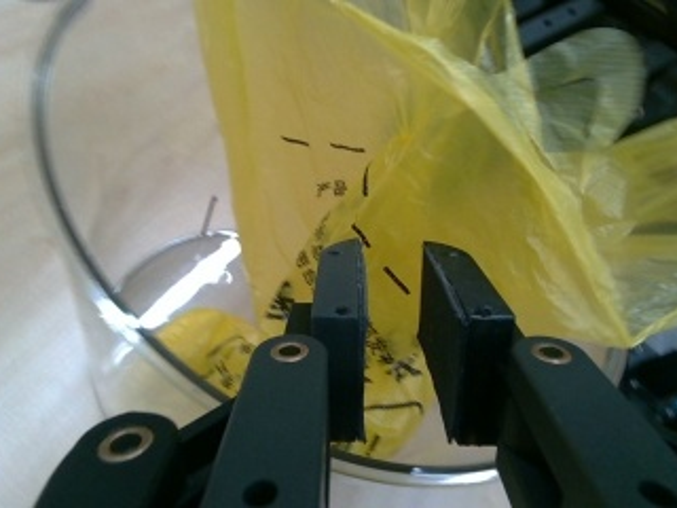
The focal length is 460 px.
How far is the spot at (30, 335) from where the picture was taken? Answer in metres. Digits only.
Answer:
0.206
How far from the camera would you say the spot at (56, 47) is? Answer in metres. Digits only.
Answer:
0.294
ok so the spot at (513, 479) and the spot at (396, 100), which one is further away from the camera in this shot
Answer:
spot at (396, 100)
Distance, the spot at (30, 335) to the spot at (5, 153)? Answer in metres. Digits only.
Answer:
0.105
